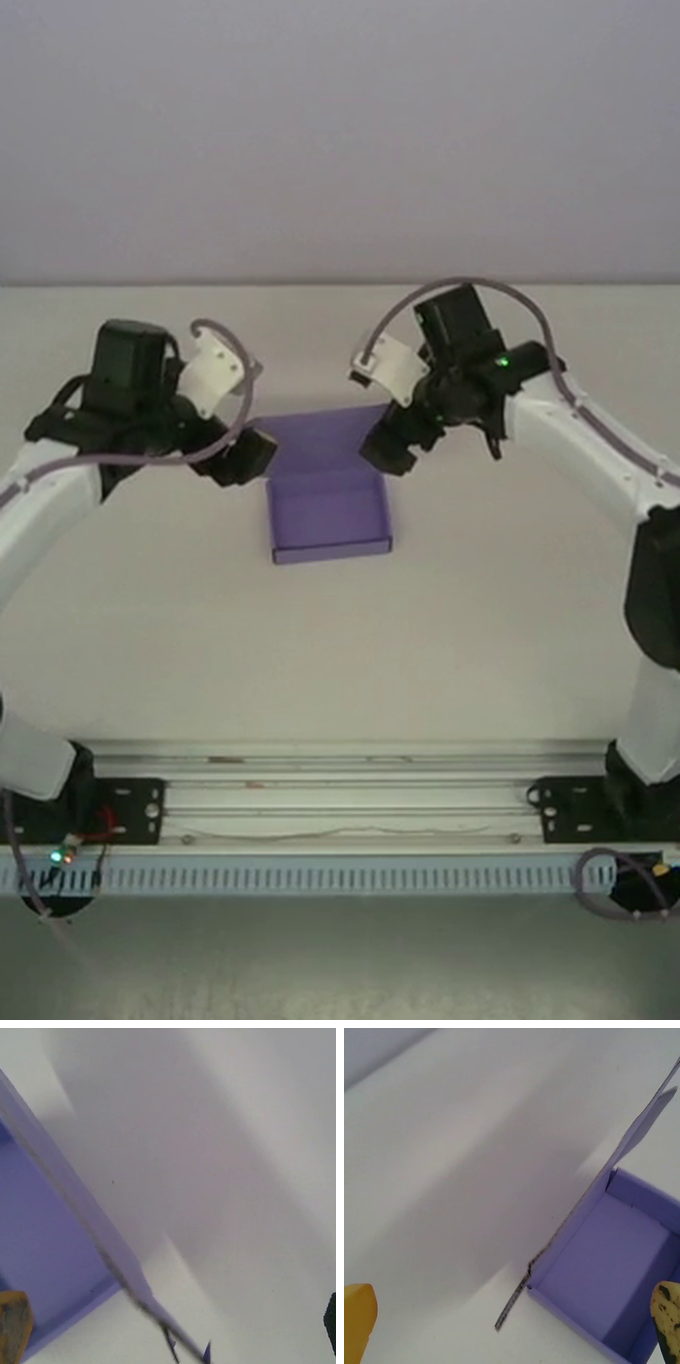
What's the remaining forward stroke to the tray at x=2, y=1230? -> 12.5 cm
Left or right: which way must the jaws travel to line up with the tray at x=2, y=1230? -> Left
